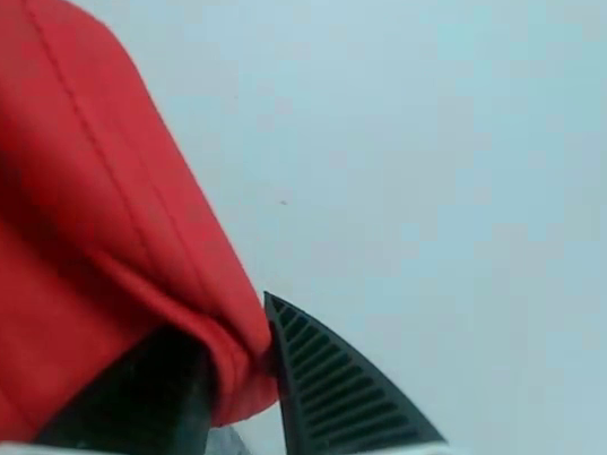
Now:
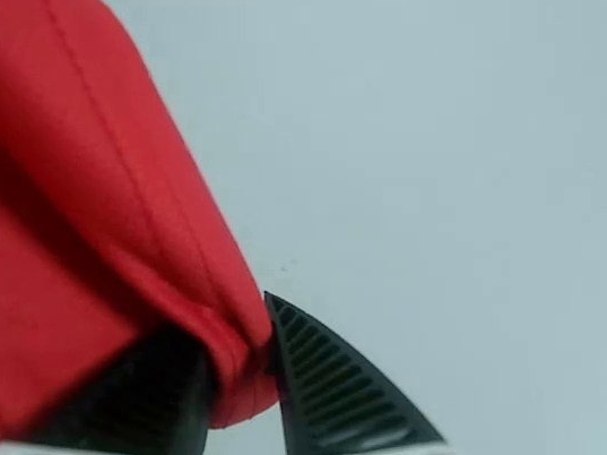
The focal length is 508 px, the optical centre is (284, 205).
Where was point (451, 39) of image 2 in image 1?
[372, 12]
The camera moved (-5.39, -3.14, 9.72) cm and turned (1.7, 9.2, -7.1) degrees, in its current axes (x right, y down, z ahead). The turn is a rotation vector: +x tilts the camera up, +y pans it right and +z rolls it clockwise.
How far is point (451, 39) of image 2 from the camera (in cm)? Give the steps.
In image 1: (372, 12)
Lens distortion: small
With the camera's turn undone = (372, 12) rotated by (-1.7, -9.2, 7.1) degrees = (311, 39)
Disparity in x = 311 - 451 = -140 px
Pixels from centre = 311 - 284 = 27 px
Depth = (focal length · move right - pixels from centre · move ahead) / disparity = (508 · (-5.39) - 27 · 9.72) / (-140) = (-2738.12 - 262.44) / (-140) = -3000.56 / (-140) = 21.4 cm
